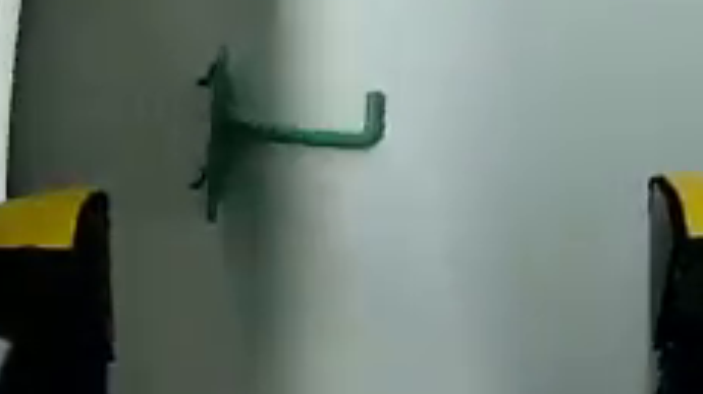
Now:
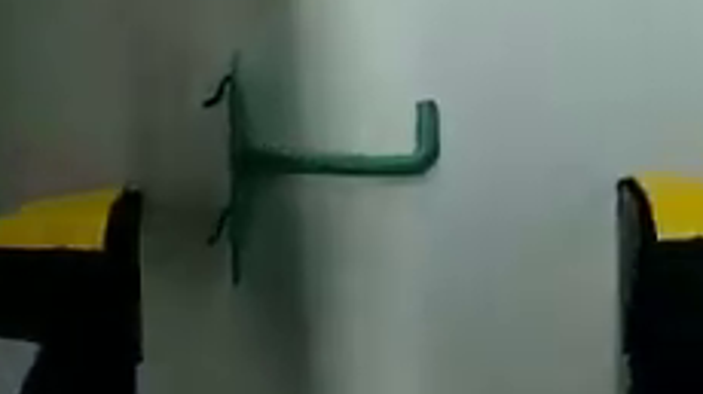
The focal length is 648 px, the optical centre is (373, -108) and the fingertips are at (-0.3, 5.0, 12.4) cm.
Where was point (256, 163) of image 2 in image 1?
[234, 132]
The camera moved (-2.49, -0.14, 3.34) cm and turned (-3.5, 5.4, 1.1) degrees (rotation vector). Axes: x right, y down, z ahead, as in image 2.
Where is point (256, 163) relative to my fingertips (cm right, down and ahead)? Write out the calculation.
Same point in image 1: (234, 132)
Lens distortion: significant, but it mostly cancels in the depth
Without the rotation = (234, 132) rotated by (3.5, -5.4, -1.1) degrees = (177, 96)
Shift in x = 177 − 256 = -79 px
Pixels from centre = 177 − 373 = -196 px
Depth = (focal length × move right − pixels from centre × move ahead) / shift = (648 × (-2.49) − (-196) × 3.34) / (-79) = (-1613.52 − (-654.64)) / (-79) = -958.88 / (-79) = 12.1 cm
Right of the camera ≈ -2.4 cm
Down from the camera ≈ 5.5 cm
Offset = (right, down, depth) − fingertips = (-2.4, 5.5, 12.1) − (-0.3, 5.0, 12.4) = (-2.1, 0.5, -0.3) cm
Between the fingers? maybe
